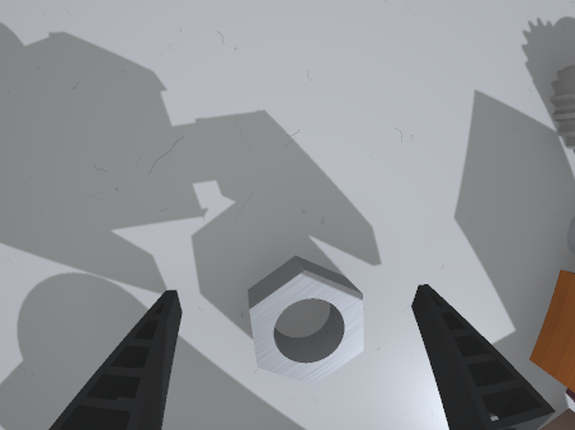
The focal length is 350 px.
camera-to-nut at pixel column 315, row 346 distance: 5.0 inches
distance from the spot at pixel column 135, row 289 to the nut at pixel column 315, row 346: 2.9 inches
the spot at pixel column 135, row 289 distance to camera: 4.9 inches
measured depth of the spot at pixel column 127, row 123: 4.6 inches
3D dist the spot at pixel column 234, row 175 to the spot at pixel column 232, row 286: 1.6 inches
